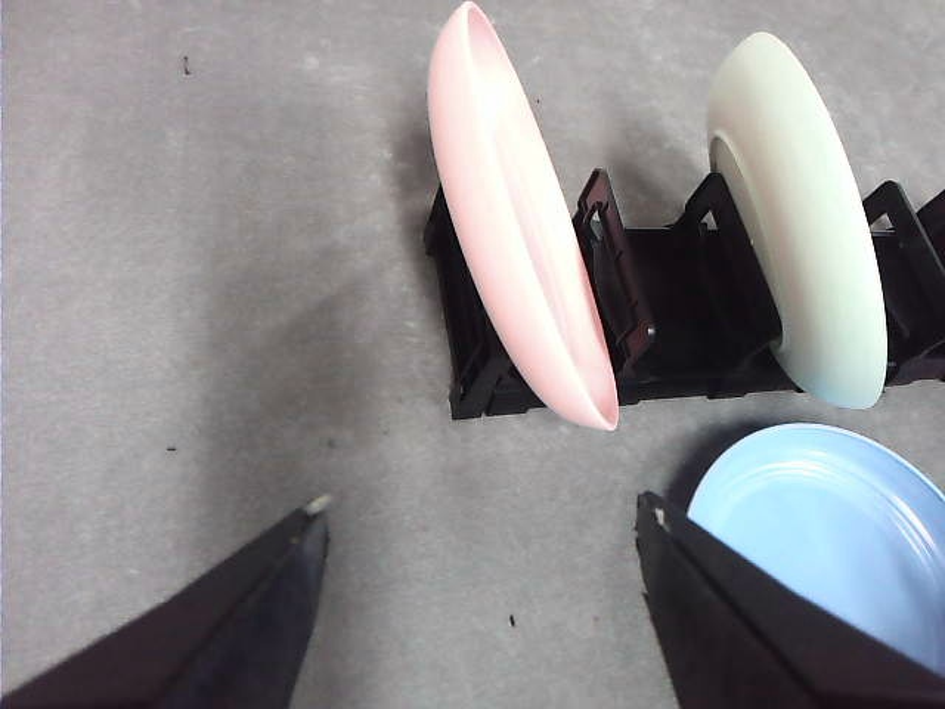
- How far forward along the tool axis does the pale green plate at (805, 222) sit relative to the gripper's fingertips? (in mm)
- About 166 millimeters.
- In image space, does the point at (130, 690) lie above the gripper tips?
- No.
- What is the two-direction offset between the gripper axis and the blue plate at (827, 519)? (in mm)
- 194 millimeters right; 150 millimeters down.
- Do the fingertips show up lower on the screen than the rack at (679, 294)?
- Yes.
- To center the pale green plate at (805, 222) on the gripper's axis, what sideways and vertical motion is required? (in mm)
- 128 millimeters right; 26 millimeters up.
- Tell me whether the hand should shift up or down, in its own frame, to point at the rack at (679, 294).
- Down.
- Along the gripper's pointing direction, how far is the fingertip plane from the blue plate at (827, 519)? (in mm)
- About 221 millimeters.
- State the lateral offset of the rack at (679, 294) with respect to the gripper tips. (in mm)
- 122 millimeters right.
